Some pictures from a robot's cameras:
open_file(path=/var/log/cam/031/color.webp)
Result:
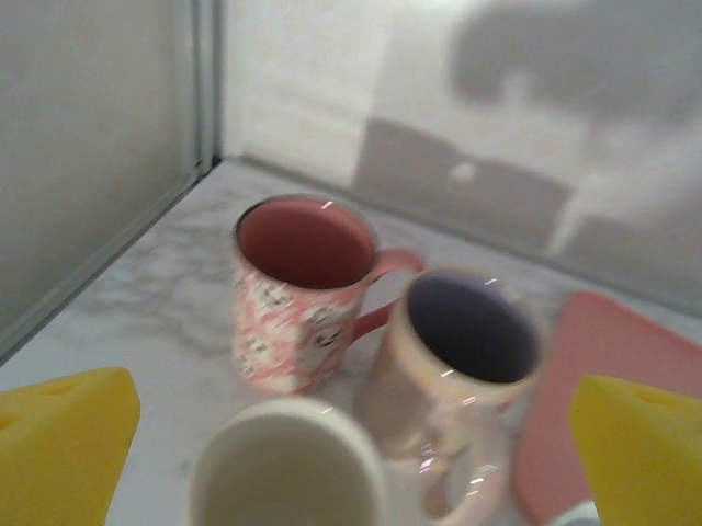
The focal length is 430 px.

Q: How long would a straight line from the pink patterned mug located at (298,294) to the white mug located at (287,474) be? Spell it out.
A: three inches
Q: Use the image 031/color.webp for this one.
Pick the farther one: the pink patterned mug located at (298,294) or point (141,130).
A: point (141,130)
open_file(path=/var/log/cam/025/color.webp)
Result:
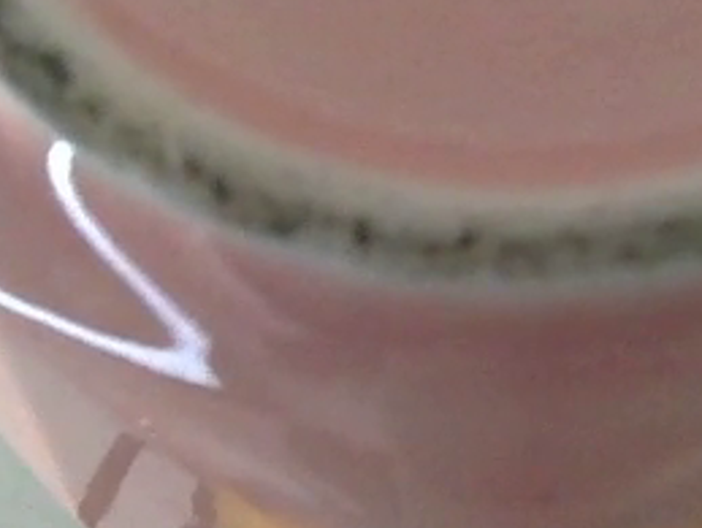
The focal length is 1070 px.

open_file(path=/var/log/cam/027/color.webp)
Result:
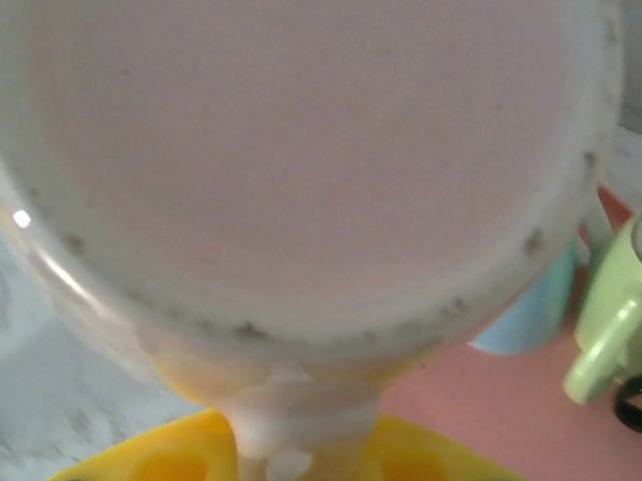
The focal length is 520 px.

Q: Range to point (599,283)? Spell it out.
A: twelve inches
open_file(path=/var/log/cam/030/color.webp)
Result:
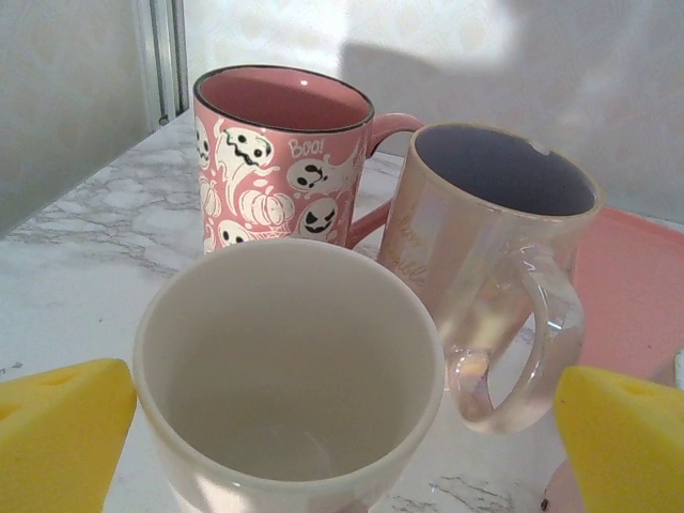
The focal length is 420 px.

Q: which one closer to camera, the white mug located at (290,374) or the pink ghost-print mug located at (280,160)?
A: the white mug
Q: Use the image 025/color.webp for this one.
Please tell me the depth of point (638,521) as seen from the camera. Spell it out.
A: two inches
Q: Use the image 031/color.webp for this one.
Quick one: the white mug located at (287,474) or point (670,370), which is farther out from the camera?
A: point (670,370)
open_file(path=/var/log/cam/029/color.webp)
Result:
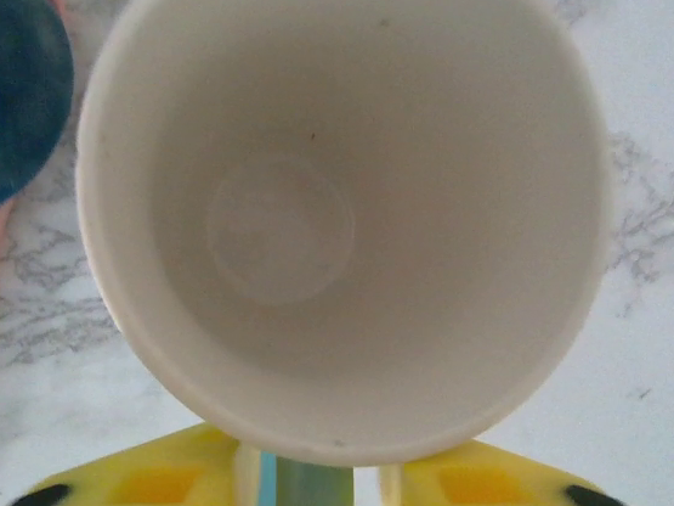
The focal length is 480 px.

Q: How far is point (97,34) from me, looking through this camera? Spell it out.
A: six inches
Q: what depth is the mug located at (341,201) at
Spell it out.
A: six inches
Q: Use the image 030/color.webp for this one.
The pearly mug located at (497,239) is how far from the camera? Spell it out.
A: six inches
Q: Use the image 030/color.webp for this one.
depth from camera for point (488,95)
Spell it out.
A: seventeen inches
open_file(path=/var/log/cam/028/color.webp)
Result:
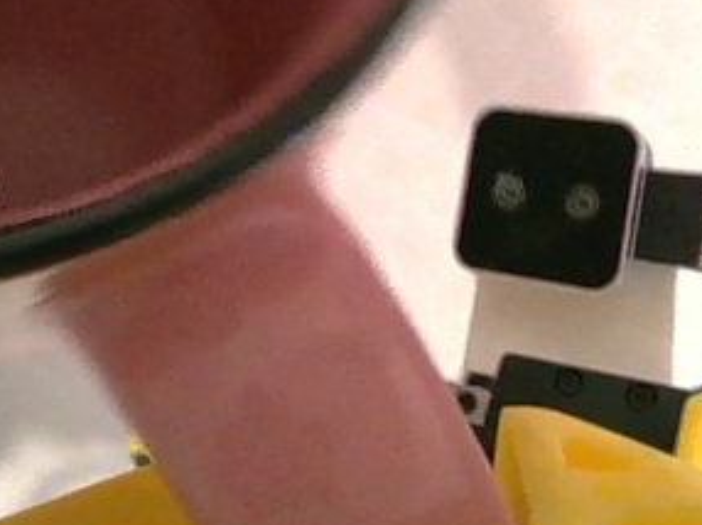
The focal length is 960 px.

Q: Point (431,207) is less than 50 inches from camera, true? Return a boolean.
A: true
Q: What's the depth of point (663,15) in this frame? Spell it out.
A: twenty-eight inches
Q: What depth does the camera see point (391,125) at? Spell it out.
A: twenty-eight inches
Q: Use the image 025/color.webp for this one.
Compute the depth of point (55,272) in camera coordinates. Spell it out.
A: two inches
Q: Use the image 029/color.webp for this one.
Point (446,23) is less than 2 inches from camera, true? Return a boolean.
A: false
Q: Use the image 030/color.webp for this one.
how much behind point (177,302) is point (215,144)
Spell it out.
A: three inches
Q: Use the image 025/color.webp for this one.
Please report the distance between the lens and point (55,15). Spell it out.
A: two inches
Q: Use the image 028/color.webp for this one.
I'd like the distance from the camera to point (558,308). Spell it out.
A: nine inches
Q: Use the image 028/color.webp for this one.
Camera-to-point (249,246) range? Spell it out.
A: three inches
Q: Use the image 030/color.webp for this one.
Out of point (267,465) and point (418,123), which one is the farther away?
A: point (418,123)
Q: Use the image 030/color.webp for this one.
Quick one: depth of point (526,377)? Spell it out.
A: six inches
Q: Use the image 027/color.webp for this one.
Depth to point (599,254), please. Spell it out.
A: thirteen inches
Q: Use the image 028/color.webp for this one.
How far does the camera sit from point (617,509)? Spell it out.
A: three inches
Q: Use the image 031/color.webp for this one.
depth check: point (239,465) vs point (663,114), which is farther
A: point (663,114)
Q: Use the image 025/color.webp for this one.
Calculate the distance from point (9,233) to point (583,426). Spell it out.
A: one inch
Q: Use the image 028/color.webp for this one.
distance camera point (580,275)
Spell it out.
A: nine inches
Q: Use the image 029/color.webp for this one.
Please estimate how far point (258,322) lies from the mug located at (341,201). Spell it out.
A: two inches
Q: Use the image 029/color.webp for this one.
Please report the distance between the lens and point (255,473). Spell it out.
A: three inches
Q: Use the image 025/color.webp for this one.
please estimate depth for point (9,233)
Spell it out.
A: two inches
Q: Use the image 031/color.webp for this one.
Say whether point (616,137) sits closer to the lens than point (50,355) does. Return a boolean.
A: false
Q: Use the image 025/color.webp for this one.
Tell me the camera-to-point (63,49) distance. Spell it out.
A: two inches
